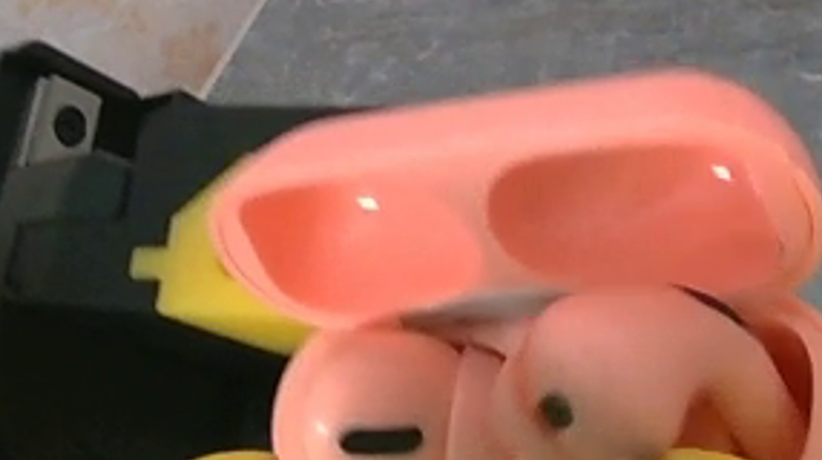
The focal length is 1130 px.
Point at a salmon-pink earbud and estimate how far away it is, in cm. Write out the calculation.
Position in the image: (622, 366)
Edges: (501, 379), (783, 379)
Span in the image = 783 − 501 = 282 px
Physical span ≈ 2.5 cm
Distance from the camera = focal length × physical span ÷ span in the image = 1130 × 2.5 ÷ 282 = 10.0 cm
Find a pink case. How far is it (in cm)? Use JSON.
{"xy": [579, 202], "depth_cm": 10.3}
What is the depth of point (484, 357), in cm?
10.8
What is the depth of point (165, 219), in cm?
13.2
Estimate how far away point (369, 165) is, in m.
0.105
